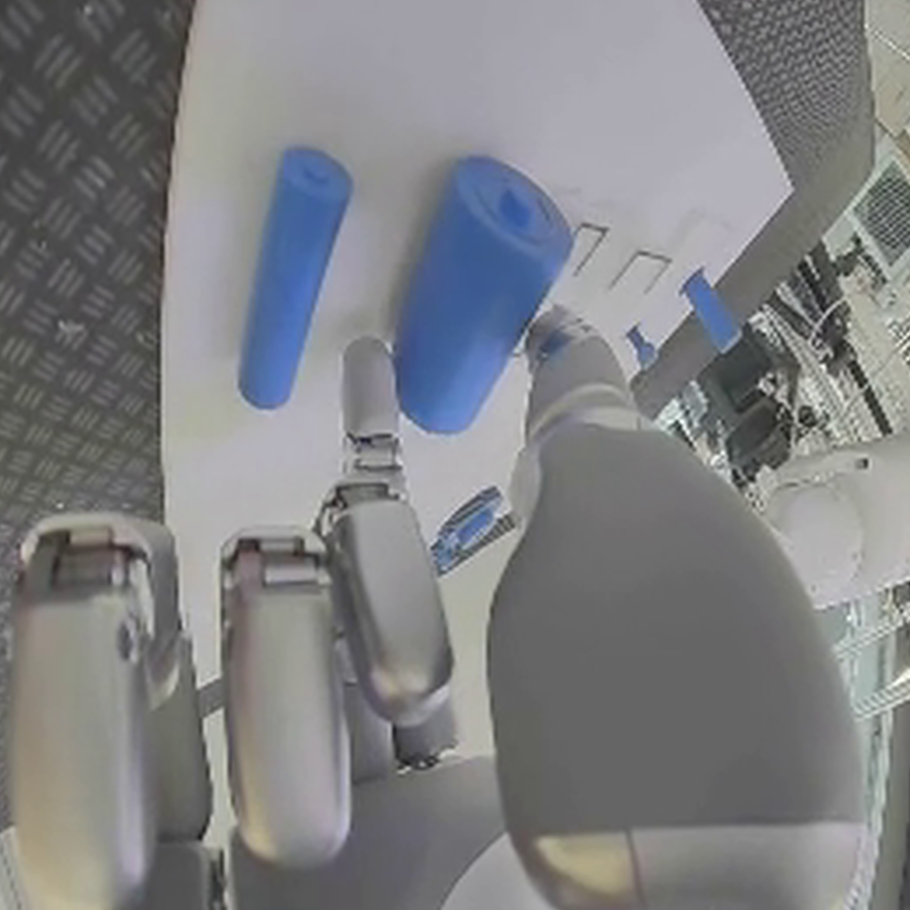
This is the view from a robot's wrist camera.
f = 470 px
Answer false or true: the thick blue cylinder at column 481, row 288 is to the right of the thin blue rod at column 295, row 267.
True
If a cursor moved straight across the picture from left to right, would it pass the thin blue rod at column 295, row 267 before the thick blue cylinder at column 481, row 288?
Yes
